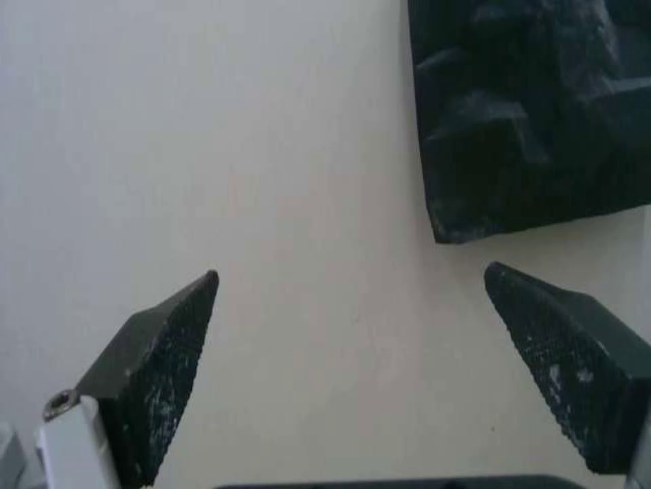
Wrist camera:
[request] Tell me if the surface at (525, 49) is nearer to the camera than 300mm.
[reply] No.
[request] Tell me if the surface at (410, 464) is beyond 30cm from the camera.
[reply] Yes.
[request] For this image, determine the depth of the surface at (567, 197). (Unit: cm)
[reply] The depth of the surface at (567, 197) is 38.8cm.
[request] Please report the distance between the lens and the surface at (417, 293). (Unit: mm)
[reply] The surface at (417, 293) is at a depth of 461mm.
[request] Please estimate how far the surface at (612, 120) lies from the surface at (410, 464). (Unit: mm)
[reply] The vector from the surface at (612, 120) to the surface at (410, 464) has a length of 434mm.
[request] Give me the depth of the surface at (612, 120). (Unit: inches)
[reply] The surface at (612, 120) has a depth from the camera of 14.2in.
